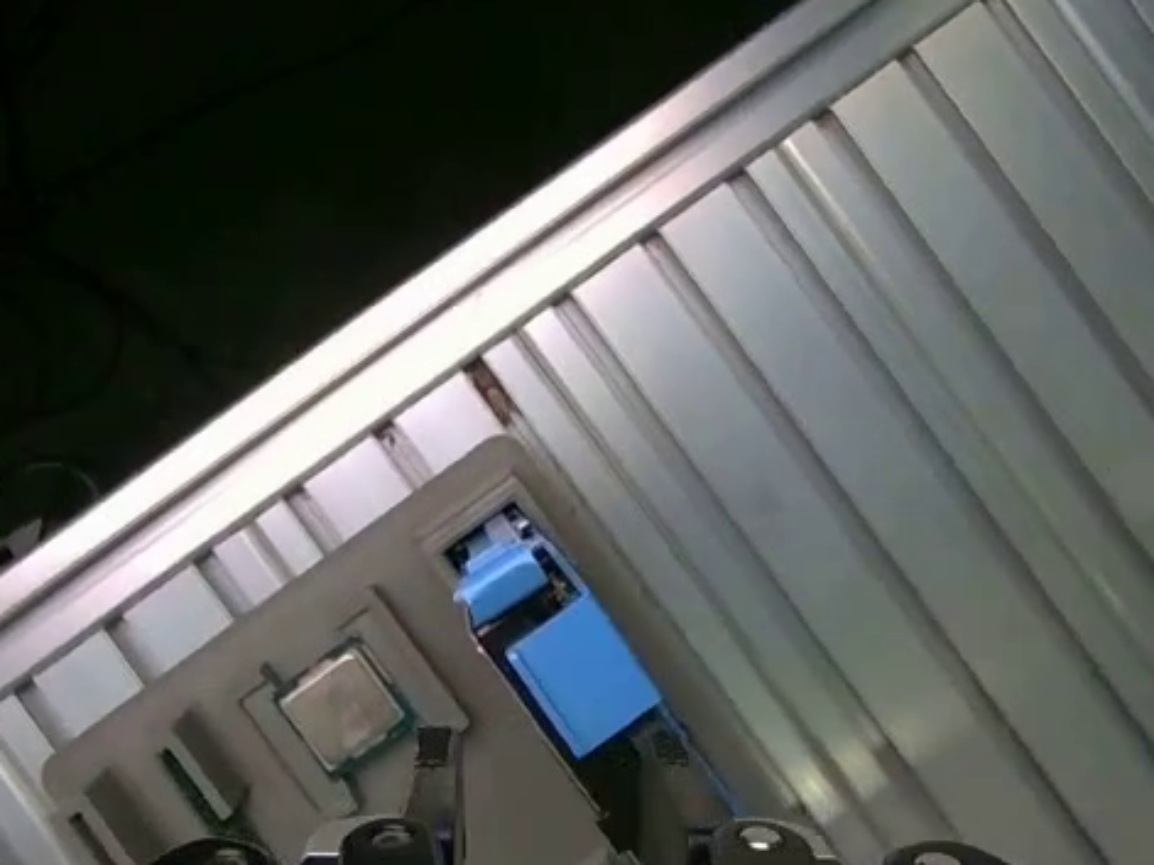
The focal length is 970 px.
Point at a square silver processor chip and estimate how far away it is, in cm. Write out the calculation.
Location: (341, 709)
Opposite edges: (314, 668), (371, 751)
Span in the image = √((371 − 314)² + (751 − 668)²) = 101 px
Actual span ≈ 3.5 cm
Depth = focal length × actual span ÷ span in the image = 970 × 3.5 ÷ 101 = 33.6 cm
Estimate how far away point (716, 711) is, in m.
0.350
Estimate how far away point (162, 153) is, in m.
1.175
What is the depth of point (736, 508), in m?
0.354
